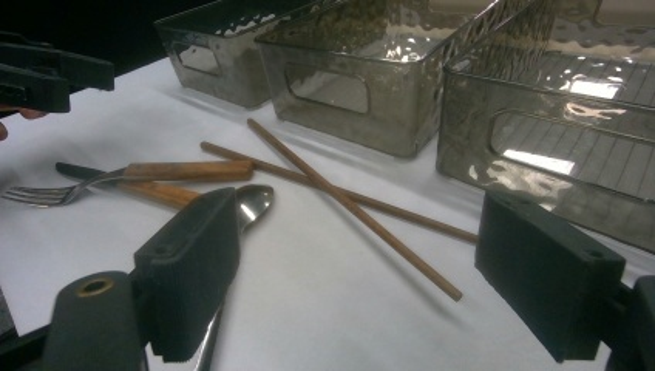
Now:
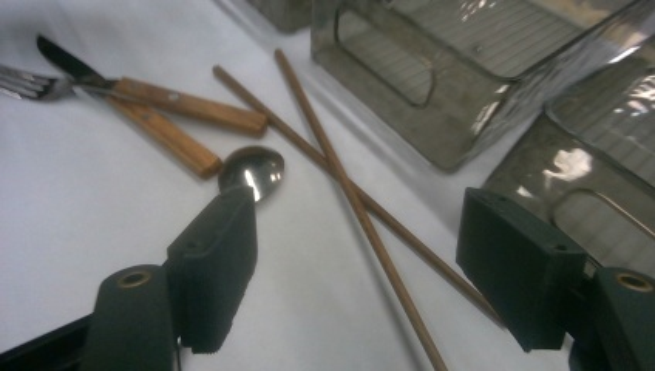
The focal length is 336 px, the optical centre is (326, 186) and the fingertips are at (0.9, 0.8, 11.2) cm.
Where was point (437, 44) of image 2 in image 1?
[360, 60]
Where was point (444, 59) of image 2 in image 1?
[368, 69]
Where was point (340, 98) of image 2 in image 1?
[308, 136]
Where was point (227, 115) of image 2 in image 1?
[218, 167]
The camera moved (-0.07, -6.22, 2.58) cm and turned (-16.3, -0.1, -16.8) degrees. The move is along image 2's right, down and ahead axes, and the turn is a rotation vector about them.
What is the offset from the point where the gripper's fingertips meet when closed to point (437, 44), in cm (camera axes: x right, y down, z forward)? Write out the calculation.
Same point in image 1: (360, 60)
Lens distortion: small
With the camera's turn undone = (360, 60) rotated by (16.3, 0.1, 16.8) degrees = (422, -45)
Shift in y = -45 − 44 = -89 px
Pixels from centre = -45 − 186 = -231 px
Depth = (focal length × move down − pixels from centre × move ahead) / shift = (336 × (-6.22) − (-231) × 2.58) / (-89) = (-2089.92 − (-595.98)) / (-89) = -1493.94 / (-89) = 16.8 cm
Right of the camera = (x − centre x) × depth / focal length = (437 − 326) × 16.8 / 336 = 5.6 cm
Down from the camera = (y − centre y) × depth / focal length = (44 − 186) × 16.8 / 336 = -7.1 cm
From the fingertips = (right, down, depth) − fingertips = (5.6, -7.1, 16.8) − (0.9, 0.8, 11.2) = (4.7, -7.9, 5.6) cm
If I closed now, would that point be between the fingertips? no
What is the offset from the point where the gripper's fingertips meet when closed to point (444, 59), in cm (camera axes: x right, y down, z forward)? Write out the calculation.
Same point in image 1: (368, 69)
Lens distortion: small
With the camera's turn undone = (368, 69) rotated by (16.3, 0.1, 16.8) degrees = (427, -31)
Shift in y = -31 − 59 = -90 px
Pixels from centre = -31 − 186 = -217 px
Depth = (focal length × move down − pixels from centre × move ahead) / shift = (336 × (-6.22) − (-217) × 2.58) / (-90) = (-2089.92 − (-559.86)) / (-90) = -1530.06 / (-90) = 17.0 cm
Right of the camera = (x − centre x) × depth / focal length = (444 − 326) × 17.0 / 336 = 6.0 cm
Down from the camera = (y − centre y) × depth / focal length = (59 − 186) × 17.0 / 336 = -6.4 cm
From the fingertips = (right, down, depth) − fingertips = (6.0, -6.4, 17.0) − (0.9, 0.8, 11.2) = (5.1, -7.2, 5.8) cm
If I closed now, would that point be between the fingertips? no
